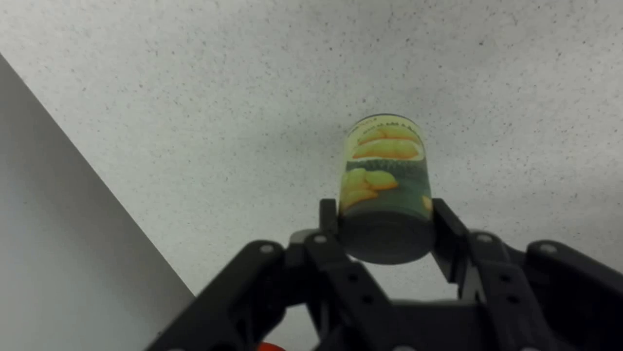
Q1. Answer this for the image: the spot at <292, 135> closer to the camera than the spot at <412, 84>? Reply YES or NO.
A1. NO

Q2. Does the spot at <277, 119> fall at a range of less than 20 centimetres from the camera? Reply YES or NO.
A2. NO

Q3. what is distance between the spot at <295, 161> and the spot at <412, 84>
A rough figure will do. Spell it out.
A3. twelve centimetres

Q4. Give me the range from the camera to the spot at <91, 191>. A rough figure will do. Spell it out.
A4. forty-four centimetres

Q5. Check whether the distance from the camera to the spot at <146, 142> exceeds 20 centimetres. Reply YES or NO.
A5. YES

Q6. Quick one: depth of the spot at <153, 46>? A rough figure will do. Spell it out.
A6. twenty-seven centimetres

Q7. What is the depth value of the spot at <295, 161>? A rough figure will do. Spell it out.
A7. thirty-two centimetres

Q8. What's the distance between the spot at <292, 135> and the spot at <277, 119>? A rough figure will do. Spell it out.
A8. two centimetres

